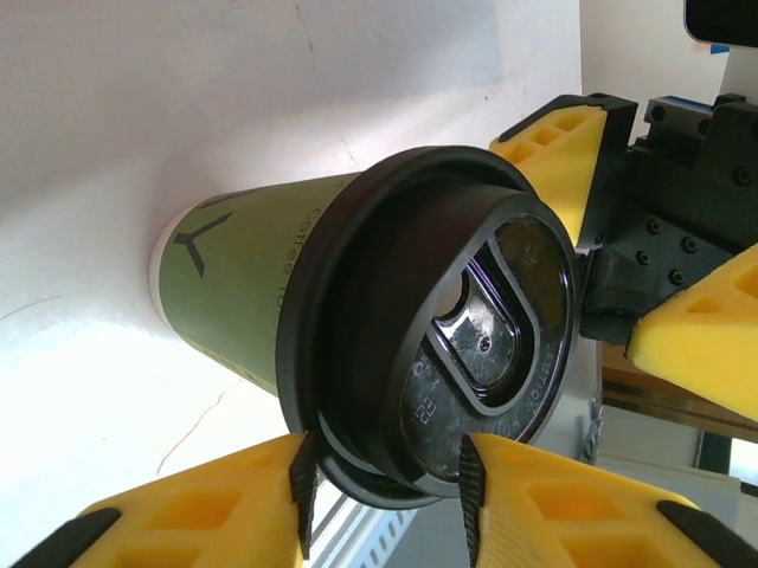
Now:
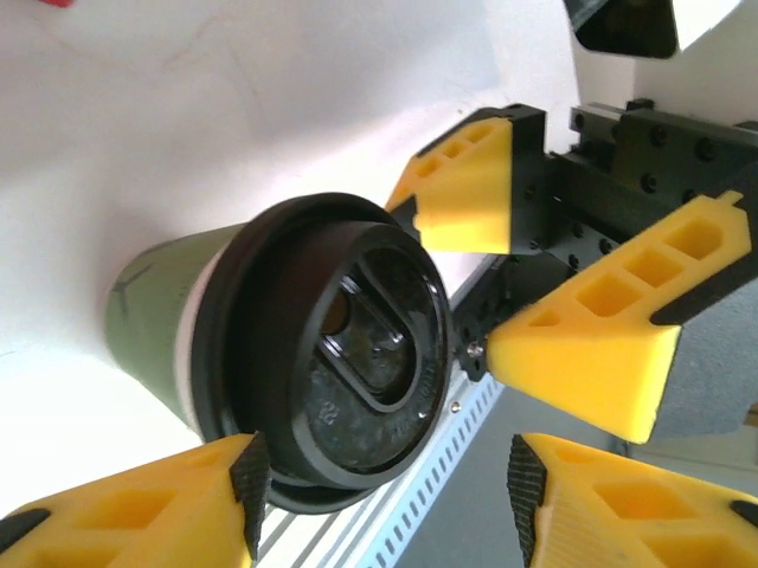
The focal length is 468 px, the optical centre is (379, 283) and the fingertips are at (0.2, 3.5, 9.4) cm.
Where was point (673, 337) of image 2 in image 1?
out of view
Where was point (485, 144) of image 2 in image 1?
[579, 133]
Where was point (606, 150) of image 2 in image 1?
[688, 144]
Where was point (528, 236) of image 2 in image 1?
[595, 230]
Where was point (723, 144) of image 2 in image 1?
out of view
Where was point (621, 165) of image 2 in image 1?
[708, 159]
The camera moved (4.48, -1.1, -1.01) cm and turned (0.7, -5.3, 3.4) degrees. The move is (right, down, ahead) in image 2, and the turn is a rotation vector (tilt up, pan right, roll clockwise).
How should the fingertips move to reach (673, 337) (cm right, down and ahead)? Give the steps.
Match in image 1: out of view, so can't triangulate
Estimated depth: about 9.0 cm
Right of the camera = (x - centre x) * depth / focal length = (673 - 379) * 9.0 / 468 = 5.7 cm
Down from the camera = (y - centre y) * depth / focal length = (337 - 283) * 9.0 / 468 = 1.0 cm
From the fingertips = (right, down, depth) - fingertips = (5.7, 1.0, 9.0) - (0.2, 3.5, 9.4) = (5.5, -2.5, -0.4) cm
Between the fingers? no
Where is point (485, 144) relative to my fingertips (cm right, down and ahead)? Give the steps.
Match in image 1: (579, 133)
Lens distortion: small
Without the rotation = (579, 133) rotated by (-0.7, 5.3, -3.4) degrees = (622, 119)
Parallax in x = 622 - 485 = 137 px
Pixels from centre = 622 - 379 = 243 px
Depth = (focal length * move right - pixels from centre * move ahead) / parallax = (468 * 4.48 - 243 * (-1.01)) / 137 = (2096.64 - (-245.43)) / 137 = 2342.07 / 137 = 17.1 cm
Right of the camera = (x - centre x) * depth / focal length = (485 - 379) * 17.1 / 468 = 3.9 cm
Down from the camera = (y - centre y) * depth / focal length = (144 - 283) * 17.1 / 468 = -5.1 cm
From the fingertips = (right, down, depth) - fingertips = (3.9, -5.1, 17.1) - (0.2, 3.5, 9.4) = (3.7, -8.6, 7.7) cm
Between the fingers? no
